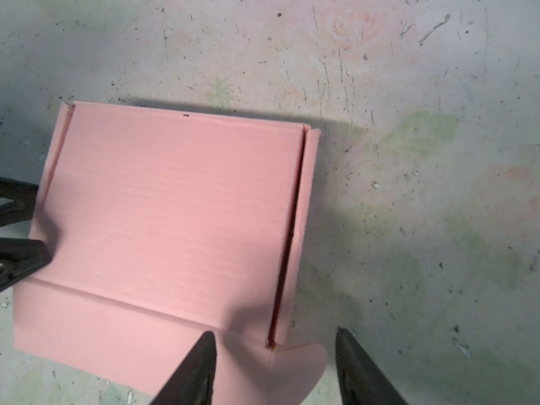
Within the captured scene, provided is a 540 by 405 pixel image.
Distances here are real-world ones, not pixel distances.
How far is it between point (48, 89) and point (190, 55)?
0.437 feet

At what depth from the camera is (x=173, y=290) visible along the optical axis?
0.112 m

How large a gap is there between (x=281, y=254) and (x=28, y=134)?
0.816ft

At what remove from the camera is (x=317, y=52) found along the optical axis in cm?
17.5

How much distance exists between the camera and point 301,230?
4.41 inches

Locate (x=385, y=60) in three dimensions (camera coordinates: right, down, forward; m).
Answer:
(0.083, -0.094, 0.166)

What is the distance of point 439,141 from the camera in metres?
0.150

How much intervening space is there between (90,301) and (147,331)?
35mm

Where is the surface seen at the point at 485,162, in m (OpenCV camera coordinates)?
(0.136, -0.024, 0.144)

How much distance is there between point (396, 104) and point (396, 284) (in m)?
0.112

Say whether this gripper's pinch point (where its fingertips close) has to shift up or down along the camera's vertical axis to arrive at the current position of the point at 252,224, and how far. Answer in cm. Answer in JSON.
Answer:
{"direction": "up", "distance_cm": 4.4}

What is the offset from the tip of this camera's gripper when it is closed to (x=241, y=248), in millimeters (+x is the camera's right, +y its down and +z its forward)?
(-14, -33, 18)

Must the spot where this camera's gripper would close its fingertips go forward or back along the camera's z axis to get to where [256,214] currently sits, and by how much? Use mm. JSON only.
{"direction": "forward", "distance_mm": 21}

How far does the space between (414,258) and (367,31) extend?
0.505ft

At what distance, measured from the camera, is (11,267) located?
0.112 meters

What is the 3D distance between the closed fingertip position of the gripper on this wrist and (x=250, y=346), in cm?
1.4

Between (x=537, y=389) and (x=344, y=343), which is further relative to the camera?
(x=537, y=389)

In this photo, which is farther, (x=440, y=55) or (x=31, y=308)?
(x=440, y=55)

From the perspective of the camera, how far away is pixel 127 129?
0.137 metres

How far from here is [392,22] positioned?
17.0cm

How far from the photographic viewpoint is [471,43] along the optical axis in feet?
0.521

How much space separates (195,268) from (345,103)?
14.2 cm

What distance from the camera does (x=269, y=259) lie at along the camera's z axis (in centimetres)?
10.7

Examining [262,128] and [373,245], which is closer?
[262,128]

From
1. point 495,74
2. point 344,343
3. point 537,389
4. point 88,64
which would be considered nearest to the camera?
point 344,343

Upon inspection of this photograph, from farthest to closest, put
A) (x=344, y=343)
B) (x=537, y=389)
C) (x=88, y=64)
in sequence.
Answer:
(x=88, y=64)
(x=537, y=389)
(x=344, y=343)

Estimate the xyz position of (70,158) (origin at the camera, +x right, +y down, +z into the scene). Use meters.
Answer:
(-0.119, -0.024, 0.138)
